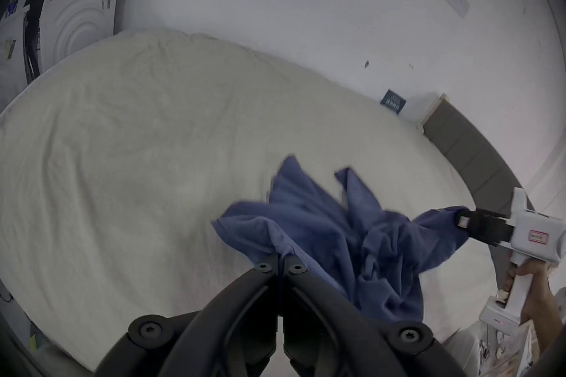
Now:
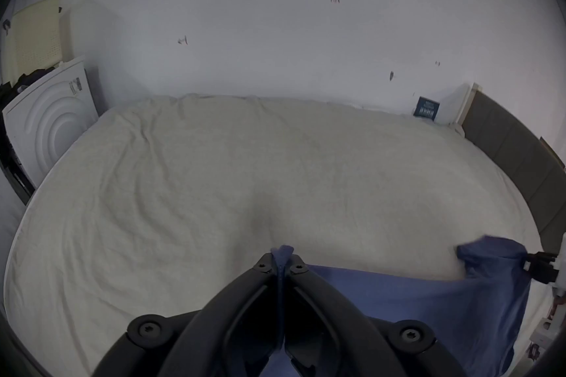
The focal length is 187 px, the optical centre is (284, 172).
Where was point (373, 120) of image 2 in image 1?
[339, 89]
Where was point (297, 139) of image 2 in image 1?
[274, 74]
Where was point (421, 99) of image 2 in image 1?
[389, 92]
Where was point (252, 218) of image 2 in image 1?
[230, 92]
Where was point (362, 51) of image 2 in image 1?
[347, 38]
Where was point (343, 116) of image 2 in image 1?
[316, 78]
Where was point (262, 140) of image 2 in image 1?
[249, 67]
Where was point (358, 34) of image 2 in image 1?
[347, 25]
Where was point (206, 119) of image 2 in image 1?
[210, 48]
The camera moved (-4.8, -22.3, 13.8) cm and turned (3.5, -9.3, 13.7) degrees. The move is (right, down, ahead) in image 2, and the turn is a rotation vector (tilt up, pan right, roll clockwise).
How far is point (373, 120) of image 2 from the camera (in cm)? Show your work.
Same point in image 1: (339, 89)
Lens distortion: too large to triangulate
Depth ≈ 69.0 cm
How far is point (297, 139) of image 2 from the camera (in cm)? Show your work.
Same point in image 1: (274, 74)
Lens distortion: too large to triangulate
Depth ≈ 51.4 cm
